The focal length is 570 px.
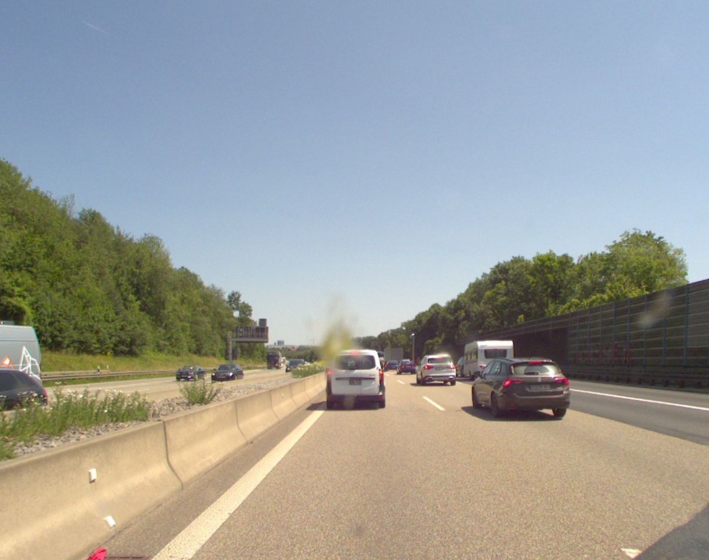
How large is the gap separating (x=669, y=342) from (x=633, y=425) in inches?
800

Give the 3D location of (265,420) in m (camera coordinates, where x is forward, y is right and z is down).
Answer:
(11.90, -1.90, 2.97)

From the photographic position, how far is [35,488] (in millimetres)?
4004

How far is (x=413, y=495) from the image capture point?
596 cm

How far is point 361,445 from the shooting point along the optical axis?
9.39 m

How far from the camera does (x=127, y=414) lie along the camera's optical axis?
7699 mm

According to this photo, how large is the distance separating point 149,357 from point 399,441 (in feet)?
231

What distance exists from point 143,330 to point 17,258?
1710cm

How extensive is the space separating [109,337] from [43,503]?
65.4m

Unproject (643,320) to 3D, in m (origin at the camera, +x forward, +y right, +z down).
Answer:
(31.69, 16.25, 2.30)

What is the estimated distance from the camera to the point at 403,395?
21.7 meters

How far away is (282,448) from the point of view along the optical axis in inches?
360

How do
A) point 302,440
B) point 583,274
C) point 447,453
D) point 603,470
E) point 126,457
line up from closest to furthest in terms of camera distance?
point 126,457
point 603,470
point 447,453
point 302,440
point 583,274

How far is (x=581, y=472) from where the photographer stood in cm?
692

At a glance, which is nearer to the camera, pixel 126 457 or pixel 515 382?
pixel 126 457

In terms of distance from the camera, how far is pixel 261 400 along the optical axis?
12.3 m

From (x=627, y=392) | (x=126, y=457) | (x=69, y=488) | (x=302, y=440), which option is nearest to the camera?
(x=69, y=488)

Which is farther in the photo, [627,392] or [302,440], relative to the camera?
[627,392]

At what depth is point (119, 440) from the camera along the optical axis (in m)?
5.39

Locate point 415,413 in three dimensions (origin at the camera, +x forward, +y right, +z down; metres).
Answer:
(14.83, 1.64, 3.52)

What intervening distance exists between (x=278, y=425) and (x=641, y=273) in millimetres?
40036

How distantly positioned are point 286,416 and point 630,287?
1375 inches
